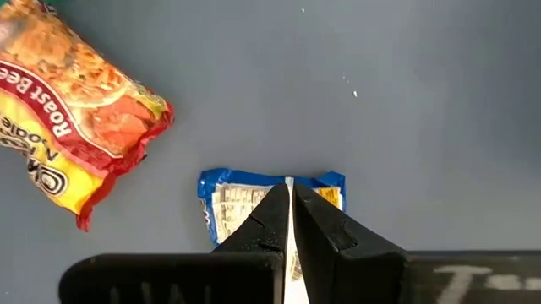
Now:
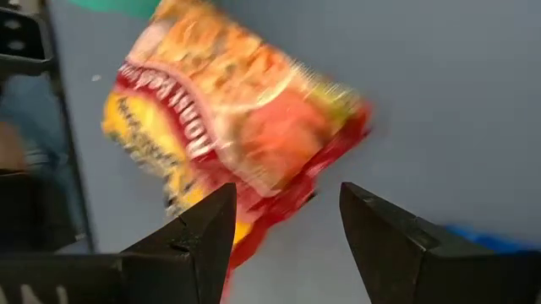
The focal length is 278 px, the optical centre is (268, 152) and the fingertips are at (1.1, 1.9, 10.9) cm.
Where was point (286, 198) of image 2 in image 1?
[127, 159]
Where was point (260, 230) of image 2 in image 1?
[111, 180]
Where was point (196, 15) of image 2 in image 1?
[46, 28]
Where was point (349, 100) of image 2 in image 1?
[163, 102]
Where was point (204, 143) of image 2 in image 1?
[67, 126]
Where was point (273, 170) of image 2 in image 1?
[118, 143]
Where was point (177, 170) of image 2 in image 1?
[41, 145]
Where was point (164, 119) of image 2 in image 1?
[26, 108]
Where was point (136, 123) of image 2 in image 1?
out of view
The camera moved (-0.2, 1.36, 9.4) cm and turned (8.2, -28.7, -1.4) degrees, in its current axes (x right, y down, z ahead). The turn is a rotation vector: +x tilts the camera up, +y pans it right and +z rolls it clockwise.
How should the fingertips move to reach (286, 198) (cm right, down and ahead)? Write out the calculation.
Match in image 1: (127, 159)
Lens distortion: small, but the point shifts too little to triangulate reliably
Depth by eye: about 11.5 cm
Right of the camera = (x - centre x) * depth / focal length = (286 - 268) * 11.5 / 278 = 0.7 cm
Down from the camera = (y - centre y) * depth / focal length = (198 - 152) * 11.5 / 278 = 1.9 cm
Offset = (right, down, depth) - fingertips = (0.7, 1.9, 11.5) - (1.1, 1.9, 10.9) = (-0.4, 0.0, 0.6) cm
Would the fingertips close on that exact spot? maybe
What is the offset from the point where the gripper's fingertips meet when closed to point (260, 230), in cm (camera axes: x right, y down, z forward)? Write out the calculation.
Match in image 1: (111, 180)
Lens distortion: small
Without the rotation = (111, 180) rotated by (-8.2, 28.7, 1.4) degrees = (262, 214)
Parallax in y = 214 - 230 = -16 px
Pixels from centre = 214 - 152 = 62 px
Depth = (focal length * move down - pixels from centre * move ahead) / parallax = (278 * 1.36 - 62 * 9.4) / (-16) = (378.08 - 582.8) / (-16) = -204.72 / (-16) = 12.8 cm
Right of the camera = (x - centre x) * depth / focal length = (260 - 268) * 12.8 / 278 = -0.4 cm
Down from the camera = (y - centre y) * depth / focal length = (230 - 152) * 12.8 / 278 = 3.6 cm
Offset = (right, down, depth) - fingertips = (-0.4, 3.6, 12.8) - (1.1, 1.9, 10.9) = (-1.5, 1.7, 1.9) cm
Would the fingertips close on that exact spot? no
